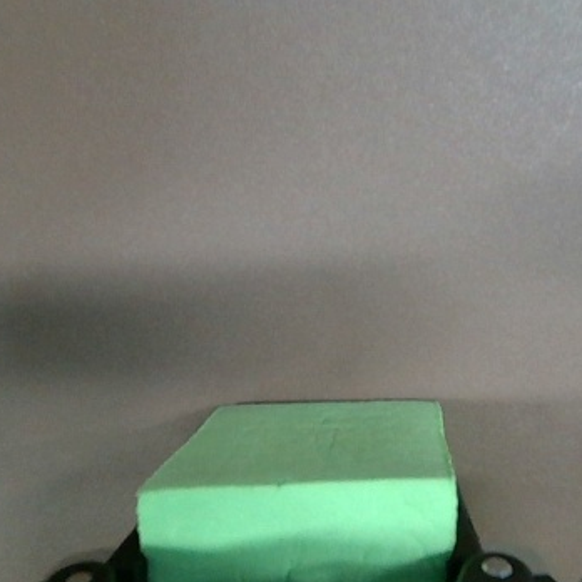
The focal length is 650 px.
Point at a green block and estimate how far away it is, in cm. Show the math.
Location: (296, 524)
Edges: (139, 533), (454, 533)
Span in pixels = 454 - 139 = 315 px
Physical span ≈ 5.9 cm
Depth = focal length · physical span / span in pixels = 650 · 5.9 / 315 = 12.2 cm
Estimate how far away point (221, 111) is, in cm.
16.7
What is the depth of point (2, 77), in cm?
17.2
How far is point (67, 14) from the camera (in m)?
0.168
